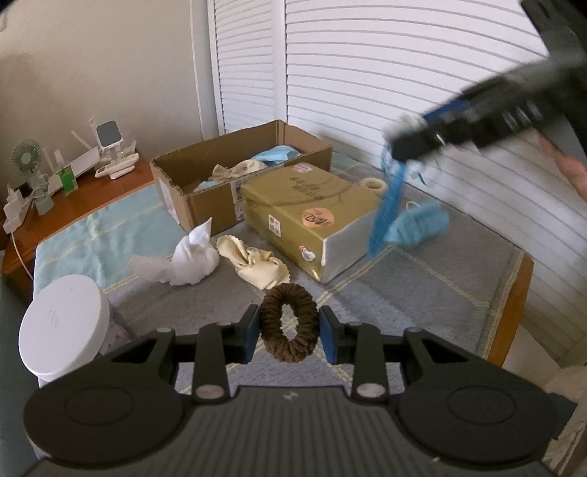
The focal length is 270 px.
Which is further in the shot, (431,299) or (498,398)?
(431,299)

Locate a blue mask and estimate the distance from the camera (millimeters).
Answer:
(422, 222), 274 millimeters

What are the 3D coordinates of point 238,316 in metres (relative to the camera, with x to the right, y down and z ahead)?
(-0.046, 0.062, 0.236)

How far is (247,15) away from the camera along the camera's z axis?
1.785 feet

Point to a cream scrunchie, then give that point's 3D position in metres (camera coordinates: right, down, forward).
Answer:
[374, 181], at (0.117, -0.090, 0.364)

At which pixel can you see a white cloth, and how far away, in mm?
(187,257), 248 mm

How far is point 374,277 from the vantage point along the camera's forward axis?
26.4 cm

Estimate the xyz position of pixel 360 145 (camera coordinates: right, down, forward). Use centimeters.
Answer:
(12.9, -18.6, 47.0)

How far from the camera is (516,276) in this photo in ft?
0.81

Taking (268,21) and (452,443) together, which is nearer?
(452,443)

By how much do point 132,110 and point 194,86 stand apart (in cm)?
24.4

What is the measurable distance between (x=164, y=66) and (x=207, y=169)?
26.22 inches

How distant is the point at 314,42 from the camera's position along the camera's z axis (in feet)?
1.38

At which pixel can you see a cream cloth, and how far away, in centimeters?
(256,262), 25.4 centimeters

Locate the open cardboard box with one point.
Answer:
(206, 173)

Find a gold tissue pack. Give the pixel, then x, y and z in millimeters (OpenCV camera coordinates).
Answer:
(311, 217), at (19, -26, 242)

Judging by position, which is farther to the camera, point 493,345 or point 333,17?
point 333,17

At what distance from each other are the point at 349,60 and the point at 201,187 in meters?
0.34

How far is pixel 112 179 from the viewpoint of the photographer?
594 millimetres

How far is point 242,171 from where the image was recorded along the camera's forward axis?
375 millimetres

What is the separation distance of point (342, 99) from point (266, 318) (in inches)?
17.80

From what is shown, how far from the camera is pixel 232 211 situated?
315 mm

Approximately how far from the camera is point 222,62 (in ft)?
2.44
